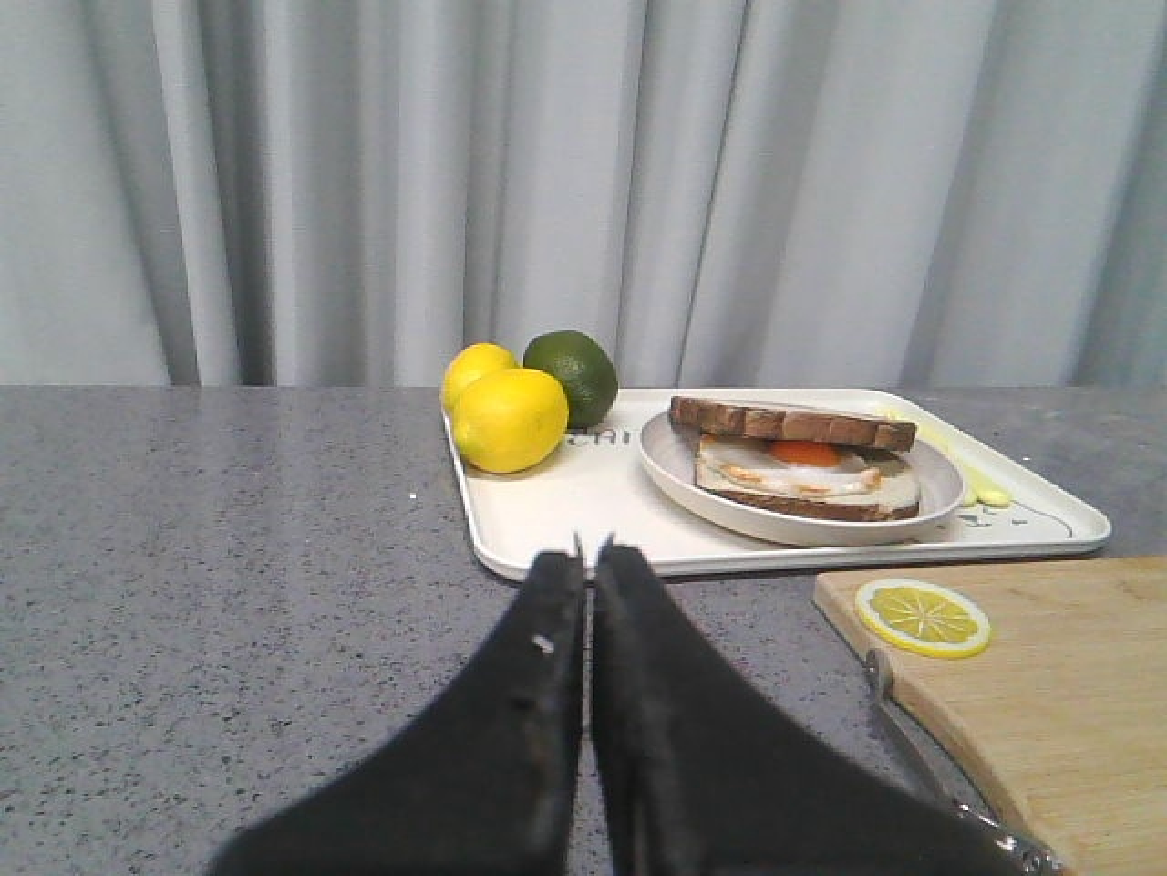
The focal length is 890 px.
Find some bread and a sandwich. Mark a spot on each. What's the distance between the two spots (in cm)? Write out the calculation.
Bread: pixel (719, 418), depth ≈ 52.3 cm
Sandwich: pixel (795, 460), depth ≈ 54.0 cm
Difference in the image plane ≈ 5.5 cm
Depth difference = 54.0 − 52.3 = 1.7 cm
Straight-line distance = √(difference in the image plane² + depth difference²) = √(5.5² + 1.7²) = 5.8 cm
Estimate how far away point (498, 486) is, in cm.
54.2
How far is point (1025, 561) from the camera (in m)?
0.506
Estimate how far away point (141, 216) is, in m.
0.649
